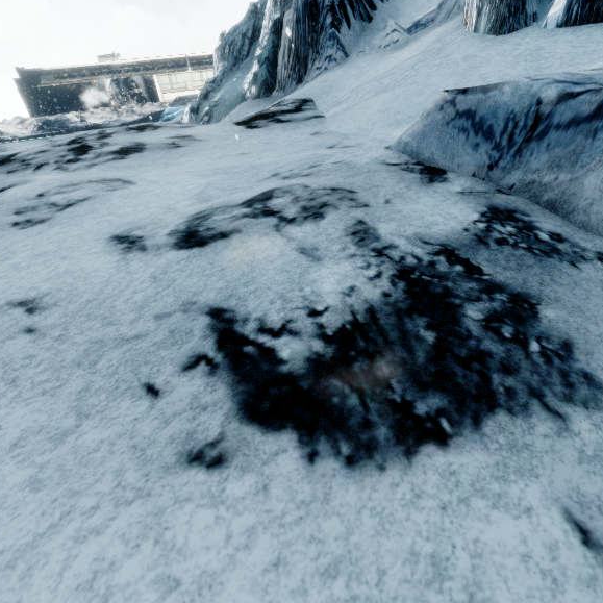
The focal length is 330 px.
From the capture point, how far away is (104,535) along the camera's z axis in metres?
0.70

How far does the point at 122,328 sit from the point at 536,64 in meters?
4.85

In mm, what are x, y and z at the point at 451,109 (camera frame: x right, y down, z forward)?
(1198, -1529, 2669)

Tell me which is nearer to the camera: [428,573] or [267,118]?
[428,573]

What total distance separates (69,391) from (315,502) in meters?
0.85

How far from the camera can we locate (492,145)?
2.49 meters

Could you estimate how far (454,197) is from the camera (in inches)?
84.9

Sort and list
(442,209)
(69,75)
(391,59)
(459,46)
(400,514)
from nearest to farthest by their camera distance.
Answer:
(400,514), (442,209), (459,46), (391,59), (69,75)

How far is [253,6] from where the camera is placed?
13.0 m

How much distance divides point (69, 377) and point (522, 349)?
150 centimetres

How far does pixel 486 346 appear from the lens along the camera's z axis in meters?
1.10

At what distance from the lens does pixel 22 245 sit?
2204 mm

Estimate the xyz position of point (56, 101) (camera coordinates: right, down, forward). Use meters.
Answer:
(-27.08, -22.10, 37.03)

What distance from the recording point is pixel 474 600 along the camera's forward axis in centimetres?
61

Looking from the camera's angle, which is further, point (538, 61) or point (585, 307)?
point (538, 61)

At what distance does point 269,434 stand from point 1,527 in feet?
2.04

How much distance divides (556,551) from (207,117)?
14463 mm

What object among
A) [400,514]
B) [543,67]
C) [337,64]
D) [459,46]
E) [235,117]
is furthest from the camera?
[235,117]

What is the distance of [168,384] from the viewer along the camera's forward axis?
1019mm

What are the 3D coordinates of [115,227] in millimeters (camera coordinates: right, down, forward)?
(-1253, -495, 2245)

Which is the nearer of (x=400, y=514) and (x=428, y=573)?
(x=428, y=573)

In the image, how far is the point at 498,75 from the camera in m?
3.85

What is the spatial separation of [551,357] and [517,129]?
2.03m
